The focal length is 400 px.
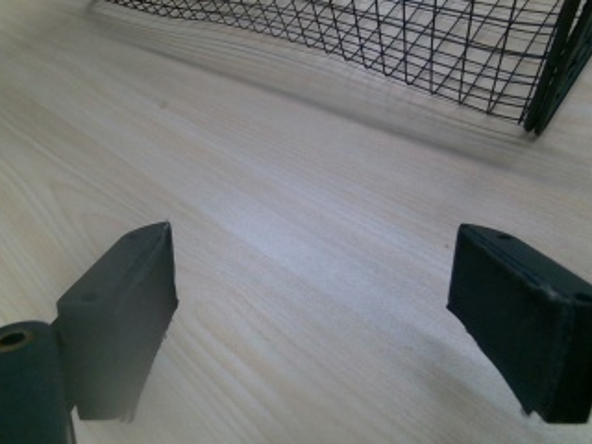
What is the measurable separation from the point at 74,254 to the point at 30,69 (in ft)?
0.674

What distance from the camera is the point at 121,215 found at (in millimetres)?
210

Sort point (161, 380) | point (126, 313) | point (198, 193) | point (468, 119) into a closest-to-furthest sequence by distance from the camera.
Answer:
point (126, 313), point (161, 380), point (468, 119), point (198, 193)

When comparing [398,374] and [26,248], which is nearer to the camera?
[398,374]

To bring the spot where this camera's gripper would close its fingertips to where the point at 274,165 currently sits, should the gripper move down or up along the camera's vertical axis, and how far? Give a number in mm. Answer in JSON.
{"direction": "up", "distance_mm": 34}

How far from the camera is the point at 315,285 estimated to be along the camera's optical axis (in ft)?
0.536

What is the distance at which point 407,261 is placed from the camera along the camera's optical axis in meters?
0.159

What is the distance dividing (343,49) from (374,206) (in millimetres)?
103

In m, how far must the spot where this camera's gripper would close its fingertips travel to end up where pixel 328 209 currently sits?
0.068

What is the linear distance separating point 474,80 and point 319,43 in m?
0.090

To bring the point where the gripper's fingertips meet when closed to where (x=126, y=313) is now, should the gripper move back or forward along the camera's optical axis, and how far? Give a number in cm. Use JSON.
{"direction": "back", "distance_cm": 4.3}

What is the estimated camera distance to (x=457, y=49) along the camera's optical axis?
0.204 metres

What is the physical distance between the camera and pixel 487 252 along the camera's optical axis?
8.7cm

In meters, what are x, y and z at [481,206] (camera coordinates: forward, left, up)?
(0.162, -0.073, 0.006)

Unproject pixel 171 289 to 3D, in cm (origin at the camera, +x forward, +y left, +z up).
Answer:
(9.5, 3.0, -1.6)

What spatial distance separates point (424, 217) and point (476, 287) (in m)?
0.076

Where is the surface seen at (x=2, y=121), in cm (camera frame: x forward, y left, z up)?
(28.7, 21.9, 7.5)

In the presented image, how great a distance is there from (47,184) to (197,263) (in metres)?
0.127

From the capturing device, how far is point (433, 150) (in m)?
0.180

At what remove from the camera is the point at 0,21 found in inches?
14.83

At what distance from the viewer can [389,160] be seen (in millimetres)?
183

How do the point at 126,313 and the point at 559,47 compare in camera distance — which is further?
the point at 559,47

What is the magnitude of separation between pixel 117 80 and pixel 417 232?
227 mm

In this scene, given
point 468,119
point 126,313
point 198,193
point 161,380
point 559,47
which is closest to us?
point 126,313

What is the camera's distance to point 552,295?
0.070m

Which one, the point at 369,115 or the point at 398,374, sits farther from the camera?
the point at 369,115

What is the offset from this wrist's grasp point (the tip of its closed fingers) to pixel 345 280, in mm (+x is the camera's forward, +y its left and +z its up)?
(49, -16, -17)
